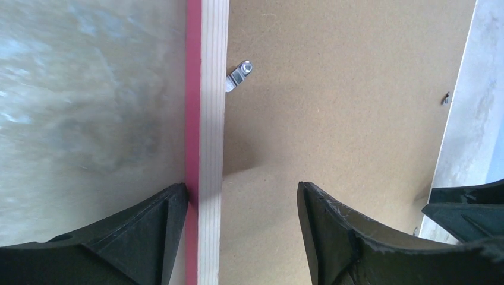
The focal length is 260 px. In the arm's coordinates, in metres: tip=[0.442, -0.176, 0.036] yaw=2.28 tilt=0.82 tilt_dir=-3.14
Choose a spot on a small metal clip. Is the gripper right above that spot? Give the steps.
Small metal clip: pixel (235, 78)
Where the gripper would land: (228, 179)
Gap right in the image ≈ 0.005 m
Gap up in the image ≈ 0.061 m
Image right, in the arm's axes = (cos(yaw), sin(yaw)) = (cos(2.28), sin(2.28)) = (-0.651, 0.759)
Image up, in the arm's axes = (-sin(yaw), cos(yaw)) = (-0.759, -0.651)
Move = gap right * image right + gap up * image up = 0.005 * (-0.651, 0.759) + 0.061 * (-0.759, -0.651) = (-0.050, -0.036) m
Target = tip + move = (0.442, -0.176) + (-0.050, -0.036) = (0.392, -0.212) m
Distance to move = sqrt((-0.050)^2 + (-0.036)^2) = 0.062 m
Lined up (within 0.02 m)? 0.062 >= 0.02, so no
